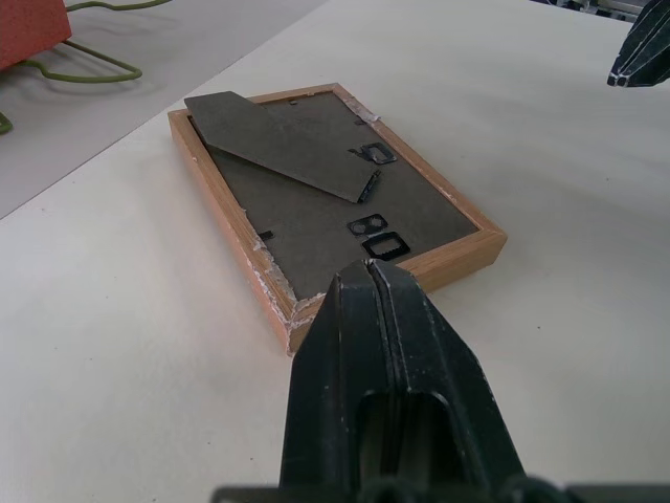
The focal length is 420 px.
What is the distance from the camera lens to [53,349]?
16.1 centimetres

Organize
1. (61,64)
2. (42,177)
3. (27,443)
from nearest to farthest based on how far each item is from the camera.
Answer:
(27,443) → (42,177) → (61,64)

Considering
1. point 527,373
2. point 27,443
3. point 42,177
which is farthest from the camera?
point 42,177

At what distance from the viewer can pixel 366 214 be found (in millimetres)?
201

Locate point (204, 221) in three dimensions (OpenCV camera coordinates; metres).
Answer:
(-0.066, -0.016, 0.216)

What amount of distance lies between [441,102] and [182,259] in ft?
0.72

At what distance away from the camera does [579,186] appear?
260 millimetres

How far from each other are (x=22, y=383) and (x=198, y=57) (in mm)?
266

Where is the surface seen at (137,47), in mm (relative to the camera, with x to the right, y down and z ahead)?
(-152, -158, 325)

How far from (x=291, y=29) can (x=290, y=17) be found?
0.097 ft

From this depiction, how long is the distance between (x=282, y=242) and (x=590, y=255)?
161 mm

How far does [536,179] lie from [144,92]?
0.860 ft

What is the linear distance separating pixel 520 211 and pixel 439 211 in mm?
64

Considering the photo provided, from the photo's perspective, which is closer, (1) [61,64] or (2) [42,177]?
(2) [42,177]

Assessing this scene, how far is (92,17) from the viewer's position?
349 mm

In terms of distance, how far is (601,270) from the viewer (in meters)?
0.21

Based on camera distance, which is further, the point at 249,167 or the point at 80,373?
the point at 249,167

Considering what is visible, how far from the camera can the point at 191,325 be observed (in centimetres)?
17.5

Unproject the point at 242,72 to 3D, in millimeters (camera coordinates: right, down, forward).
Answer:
(-70, -136, 319)

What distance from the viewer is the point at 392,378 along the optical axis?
0.201 feet

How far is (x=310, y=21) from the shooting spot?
0.39m

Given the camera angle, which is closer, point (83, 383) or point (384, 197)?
point (83, 383)

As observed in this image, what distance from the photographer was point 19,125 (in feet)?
0.83
